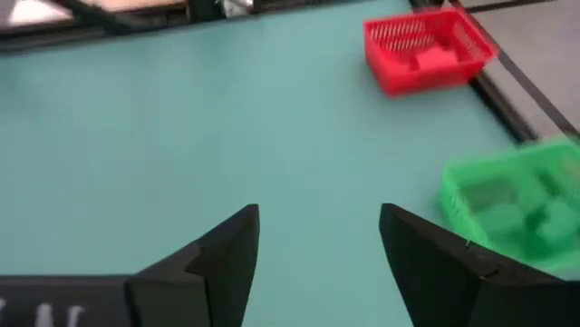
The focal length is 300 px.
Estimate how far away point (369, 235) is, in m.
0.311
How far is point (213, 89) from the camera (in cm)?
41.6
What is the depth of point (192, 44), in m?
0.463
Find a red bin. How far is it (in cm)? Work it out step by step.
Position in the image: (430, 50)
Endpoints: (367, 60), (489, 40)
Apparent span = √((489 − 367)² + (60 − 40)²) = 124 px
Physical span ≈ 15.5 cm
Distance = focal length × physical span ÷ apparent span = 300 × 15.5 ÷ 124 = 37.5 cm
